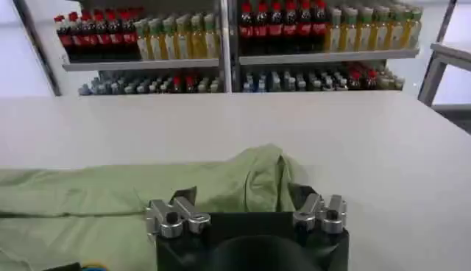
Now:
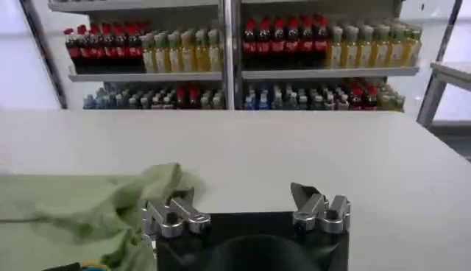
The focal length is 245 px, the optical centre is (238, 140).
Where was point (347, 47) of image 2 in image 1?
[346, 30]
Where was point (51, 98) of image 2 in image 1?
[45, 88]
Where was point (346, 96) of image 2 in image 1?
[345, 81]
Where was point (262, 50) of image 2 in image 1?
[259, 34]
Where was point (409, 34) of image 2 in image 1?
[409, 15]
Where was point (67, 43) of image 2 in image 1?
[58, 31]
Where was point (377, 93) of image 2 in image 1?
[376, 76]
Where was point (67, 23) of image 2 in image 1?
[57, 10]
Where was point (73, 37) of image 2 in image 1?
[64, 25]
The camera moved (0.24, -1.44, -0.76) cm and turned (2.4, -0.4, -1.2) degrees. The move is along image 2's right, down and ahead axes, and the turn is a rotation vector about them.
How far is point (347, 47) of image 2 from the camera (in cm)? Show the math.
In image 1: (346, 30)
Lens distortion: small
With the camera's turn undone = (346, 30) rotated by (-2.4, 0.4, 1.2) degrees = (348, 44)
Parallax in y = 44 - 47 = -3 px, too small to triangulate
Estimated depth ≈ 120.5 cm
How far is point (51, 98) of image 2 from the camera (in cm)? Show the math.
In image 1: (45, 88)
Lens distortion: small
With the camera's turn undone = (45, 88) rotated by (-2.4, 0.4, 1.2) degrees = (50, 95)
Parallax in y = 95 - 98 = -3 px, too small to triangulate
Estimated depth ≈ 214.9 cm
